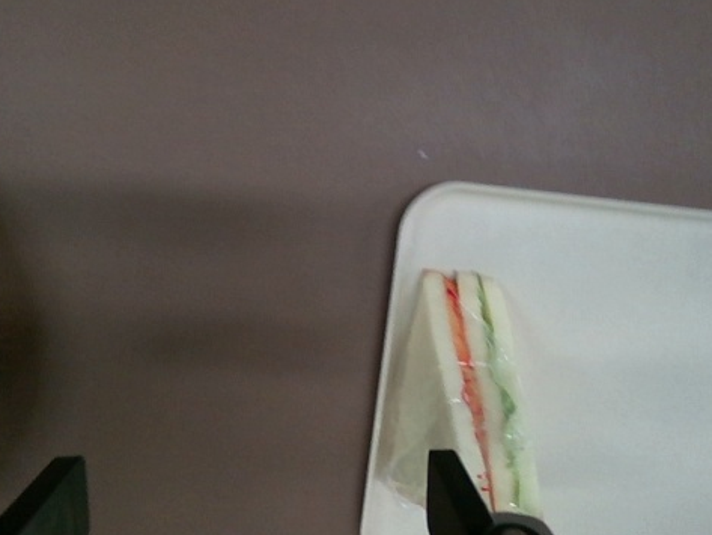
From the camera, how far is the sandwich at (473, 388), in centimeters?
32.0 cm

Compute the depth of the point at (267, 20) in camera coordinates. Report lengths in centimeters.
33.7 cm

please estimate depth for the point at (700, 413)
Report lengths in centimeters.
38.8 cm

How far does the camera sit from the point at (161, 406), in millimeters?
383 mm

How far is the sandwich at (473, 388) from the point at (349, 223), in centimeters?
12.2 cm

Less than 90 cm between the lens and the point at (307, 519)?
yes

